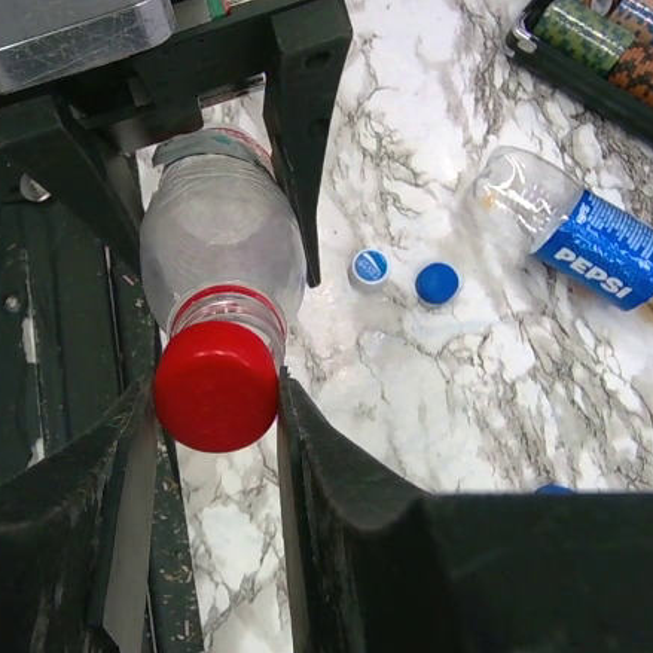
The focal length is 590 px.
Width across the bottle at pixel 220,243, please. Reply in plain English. The bottle at pixel 220,243: about 53 millimeters.
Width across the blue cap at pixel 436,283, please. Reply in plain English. The blue cap at pixel 436,283: about 33 millimeters.
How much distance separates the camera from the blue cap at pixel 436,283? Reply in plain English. Close to 439 millimeters.
